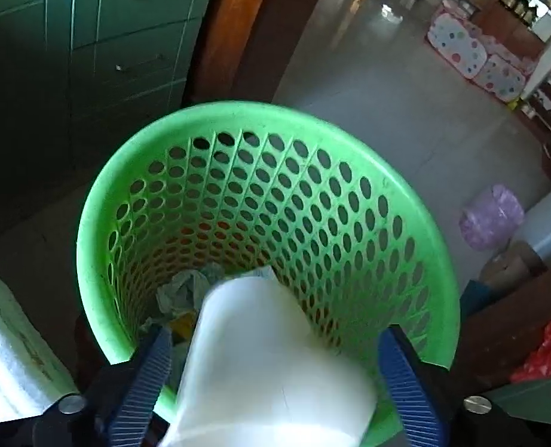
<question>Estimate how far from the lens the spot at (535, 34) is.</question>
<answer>The spot at (535, 34) sits about 301.5cm away.</answer>
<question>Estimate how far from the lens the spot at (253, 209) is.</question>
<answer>The spot at (253, 209) sits about 37.9cm away.</answer>
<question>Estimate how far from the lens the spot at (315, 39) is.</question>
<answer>The spot at (315, 39) sits about 218.5cm away.</answer>
